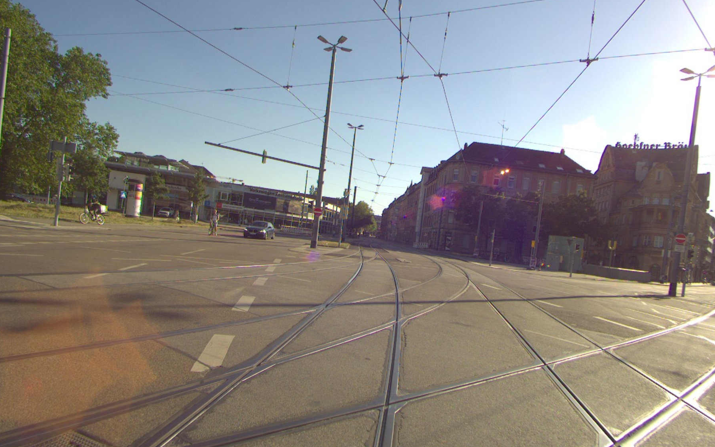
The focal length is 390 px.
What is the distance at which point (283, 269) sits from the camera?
13.0 meters

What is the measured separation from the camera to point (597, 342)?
732cm

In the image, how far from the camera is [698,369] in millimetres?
6244

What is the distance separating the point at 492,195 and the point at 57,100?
52.4m

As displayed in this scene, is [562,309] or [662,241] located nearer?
[562,309]

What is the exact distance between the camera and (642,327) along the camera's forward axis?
32.4 feet

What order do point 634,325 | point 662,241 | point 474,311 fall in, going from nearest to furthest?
point 474,311 → point 634,325 → point 662,241

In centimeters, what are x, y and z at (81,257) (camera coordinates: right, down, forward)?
(-684, 83, 974)

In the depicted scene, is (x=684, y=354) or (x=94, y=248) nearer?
(x=684, y=354)

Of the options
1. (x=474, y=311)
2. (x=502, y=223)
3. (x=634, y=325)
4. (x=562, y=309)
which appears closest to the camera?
(x=474, y=311)

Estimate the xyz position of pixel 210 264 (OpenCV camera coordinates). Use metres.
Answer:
(-4.36, 1.19, 11.68)

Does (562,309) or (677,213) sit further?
(677,213)

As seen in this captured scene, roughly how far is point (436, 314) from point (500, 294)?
643cm

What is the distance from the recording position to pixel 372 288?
11.1 metres

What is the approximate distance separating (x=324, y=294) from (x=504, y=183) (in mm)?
64722

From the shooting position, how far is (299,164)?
27.1 meters

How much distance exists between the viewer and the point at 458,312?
8686mm

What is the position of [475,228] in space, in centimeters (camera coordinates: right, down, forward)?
(1833, 69, 6100)

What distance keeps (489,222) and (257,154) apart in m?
50.5

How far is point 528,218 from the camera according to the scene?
222 ft

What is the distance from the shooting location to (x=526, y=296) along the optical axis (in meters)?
14.1

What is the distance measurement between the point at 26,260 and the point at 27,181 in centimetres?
4198

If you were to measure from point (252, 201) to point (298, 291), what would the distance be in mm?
67723
